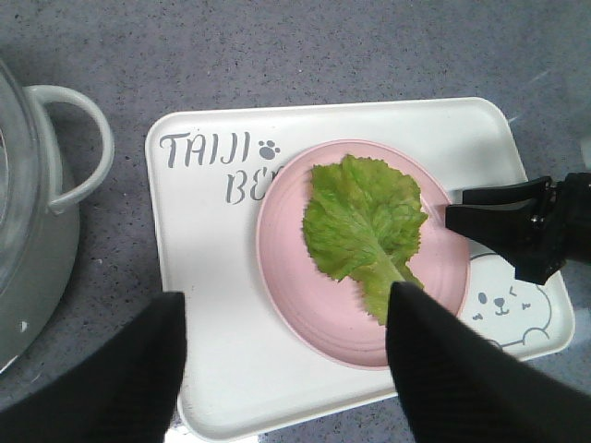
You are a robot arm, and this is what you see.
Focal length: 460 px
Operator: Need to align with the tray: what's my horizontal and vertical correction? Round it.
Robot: 2 cm left and 18 cm down in the gripper's frame.
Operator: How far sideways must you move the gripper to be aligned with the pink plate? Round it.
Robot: My estimate is 4 cm right.
